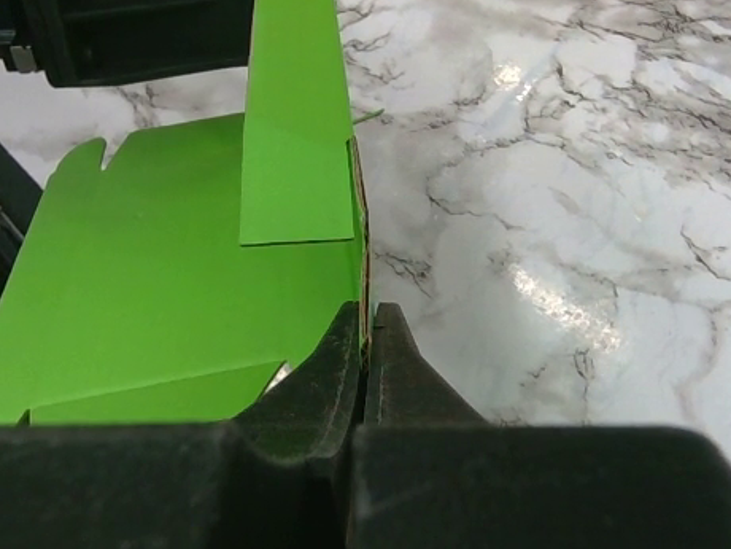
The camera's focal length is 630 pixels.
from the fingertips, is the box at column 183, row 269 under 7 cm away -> No
